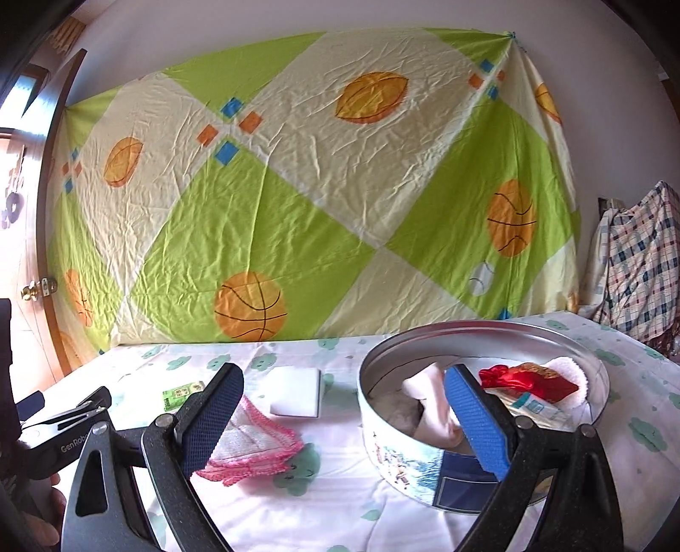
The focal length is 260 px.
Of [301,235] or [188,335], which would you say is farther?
[188,335]

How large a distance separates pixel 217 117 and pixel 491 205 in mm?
571

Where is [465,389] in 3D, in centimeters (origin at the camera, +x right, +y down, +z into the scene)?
(4.9, 3.9, 9.2)

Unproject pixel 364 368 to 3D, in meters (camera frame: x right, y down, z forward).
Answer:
(0.022, 0.080, 0.268)

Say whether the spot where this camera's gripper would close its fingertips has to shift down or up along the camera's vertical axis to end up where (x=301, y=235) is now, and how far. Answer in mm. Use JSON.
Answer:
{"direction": "up", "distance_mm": 135}

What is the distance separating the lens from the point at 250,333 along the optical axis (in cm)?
49.3

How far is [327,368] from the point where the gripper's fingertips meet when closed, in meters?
0.281

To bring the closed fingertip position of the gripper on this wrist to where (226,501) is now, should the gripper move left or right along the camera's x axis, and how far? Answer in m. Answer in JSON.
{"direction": "left", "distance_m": 0.100}

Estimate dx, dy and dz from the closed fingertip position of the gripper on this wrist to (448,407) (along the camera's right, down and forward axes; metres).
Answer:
(0.083, 0.056, 0.054)

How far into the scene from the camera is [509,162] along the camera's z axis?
0.419 metres

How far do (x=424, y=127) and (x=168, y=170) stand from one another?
20.00 inches

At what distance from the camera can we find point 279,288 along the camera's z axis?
0.461 m

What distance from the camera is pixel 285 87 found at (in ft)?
1.221

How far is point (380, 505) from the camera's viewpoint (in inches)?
5.92

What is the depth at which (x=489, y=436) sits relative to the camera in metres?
0.068

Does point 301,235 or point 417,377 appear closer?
point 417,377

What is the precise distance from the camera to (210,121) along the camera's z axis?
14.92 inches

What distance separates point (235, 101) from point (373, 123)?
27.3cm

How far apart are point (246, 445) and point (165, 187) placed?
0.486 m

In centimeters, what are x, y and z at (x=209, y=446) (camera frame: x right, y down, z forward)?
(-4.9, 5.7, 7.5)

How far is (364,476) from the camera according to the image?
0.185 m

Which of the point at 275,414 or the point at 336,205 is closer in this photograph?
the point at 275,414

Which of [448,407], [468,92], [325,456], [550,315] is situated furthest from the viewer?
[550,315]

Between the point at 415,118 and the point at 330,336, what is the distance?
0.456 metres

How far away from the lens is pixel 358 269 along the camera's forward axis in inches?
18.34

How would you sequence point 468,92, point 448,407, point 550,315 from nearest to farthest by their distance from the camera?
point 448,407 → point 468,92 → point 550,315

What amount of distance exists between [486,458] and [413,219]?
0.428 m
